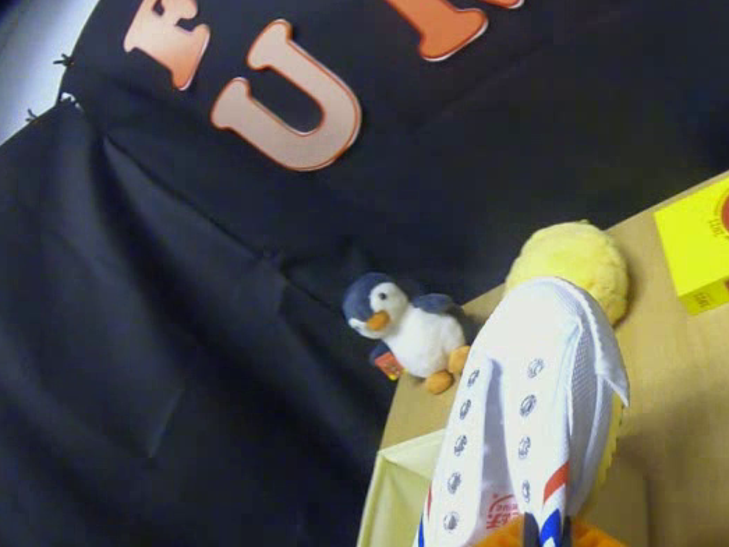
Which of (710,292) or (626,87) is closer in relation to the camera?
(710,292)

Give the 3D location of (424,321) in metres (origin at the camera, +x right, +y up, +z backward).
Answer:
(0.085, -0.079, -0.652)

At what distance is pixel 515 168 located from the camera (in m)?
0.70

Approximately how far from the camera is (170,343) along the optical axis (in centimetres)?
93.3

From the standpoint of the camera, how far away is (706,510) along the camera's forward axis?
0.23m

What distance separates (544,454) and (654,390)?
326mm

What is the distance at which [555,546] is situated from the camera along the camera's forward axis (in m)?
0.10

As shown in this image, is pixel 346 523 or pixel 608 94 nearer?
pixel 608 94

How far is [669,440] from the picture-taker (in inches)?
12.04

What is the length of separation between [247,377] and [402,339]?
1.594 feet

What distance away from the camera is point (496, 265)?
34.26 inches

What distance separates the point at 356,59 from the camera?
2.196 ft

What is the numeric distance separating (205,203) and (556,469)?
40.97 inches

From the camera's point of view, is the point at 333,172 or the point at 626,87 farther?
the point at 333,172

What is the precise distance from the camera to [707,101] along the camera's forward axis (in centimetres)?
46.8

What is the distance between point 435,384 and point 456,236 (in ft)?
1.11

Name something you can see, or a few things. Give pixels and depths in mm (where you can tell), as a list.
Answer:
- penguin plush (410, 330): 655 mm
- yellow fluffy ball (573, 264): 444 mm
- pale open storage box (384, 522): 357 mm
- white canvas shoe (524, 409)

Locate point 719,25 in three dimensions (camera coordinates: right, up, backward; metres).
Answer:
(0.400, 0.408, -0.385)
